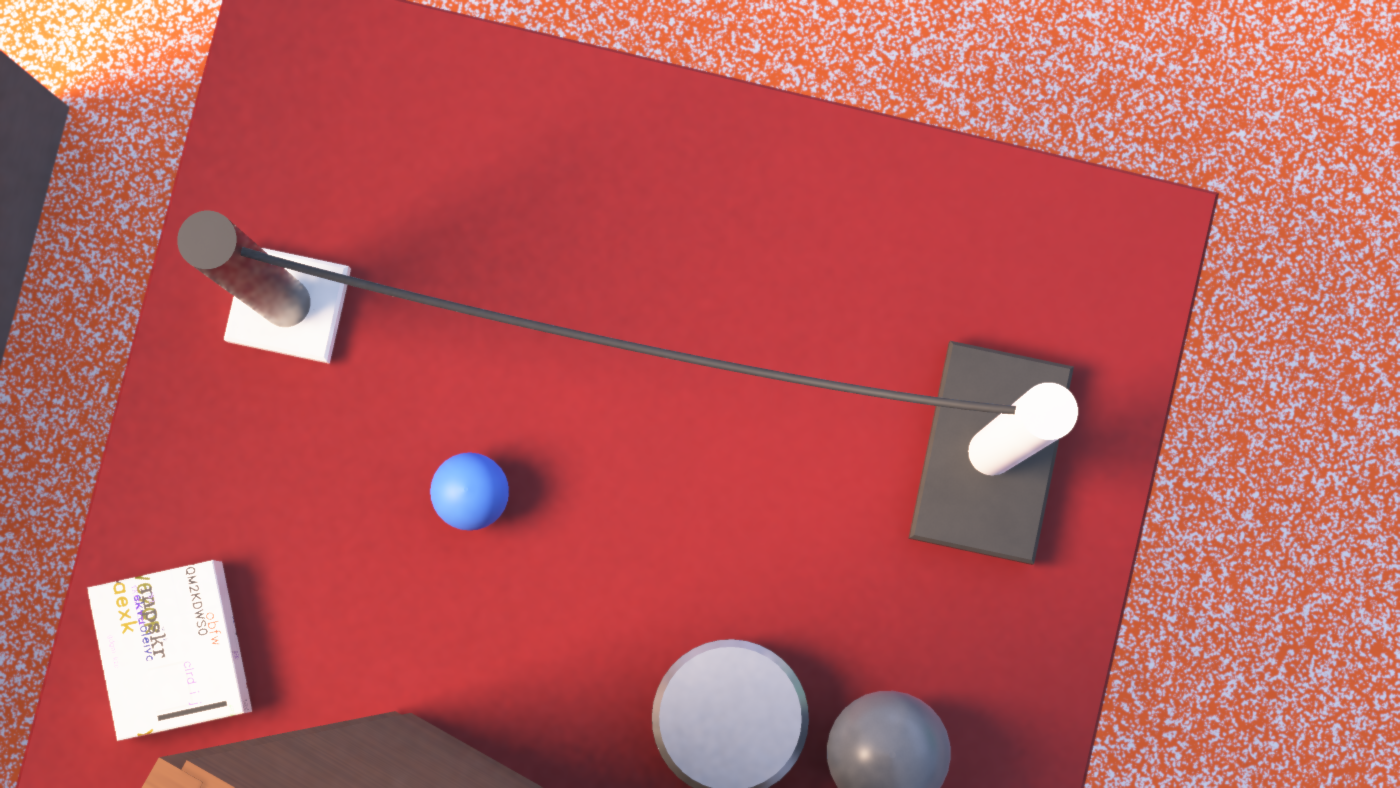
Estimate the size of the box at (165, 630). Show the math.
Actual size ≈ 8.4 cm
Opposite edges: (154, 573), (184, 725)
Size in the image = √((184 − 154)² + (725 − 573)²) = 155 px
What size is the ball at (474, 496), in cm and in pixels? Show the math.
Actual size ≈ 4.2 cm
Opposite edges: (442, 464), (496, 518)
Size in the image = √((496 − 442)² + (518 − 464)²) = 76 px
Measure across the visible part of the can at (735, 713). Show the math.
Actual size ≈ 8.4 cm
Opposite edges: (652, 713), (807, 713)
Size in the image = 807 − 652 = 155 px
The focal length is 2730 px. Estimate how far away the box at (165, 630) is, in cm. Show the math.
Depth = focal length × actual size / size in the image = 2730 × 8.4 / 155 = 147.9 cm
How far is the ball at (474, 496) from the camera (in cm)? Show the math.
Depth = focal length × actual size / size in the image = 2730 × 4.2 / 76 = 150.9 cm
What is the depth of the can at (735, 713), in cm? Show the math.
Depth = focal length × actual size / size in the image = 2730 × 8.4 / 155 = 147.9 cm
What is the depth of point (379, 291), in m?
1.336
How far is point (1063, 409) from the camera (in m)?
1.250
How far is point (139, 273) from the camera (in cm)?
237.3
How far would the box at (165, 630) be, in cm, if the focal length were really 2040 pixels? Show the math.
Depth = focal length × actual size / size in the image = 2040 × 8.4 / 155 = 110.6 cm
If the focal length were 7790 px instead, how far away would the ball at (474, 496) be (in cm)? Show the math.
Depth = focal length × actual size / size in the image = 7790 × 4.2 / 76 = 430.5 cm
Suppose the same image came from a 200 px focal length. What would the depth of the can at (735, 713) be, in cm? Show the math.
Depth = focal length × actual size / size in the image = 200 × 8.4 / 155 = 10.8 cm
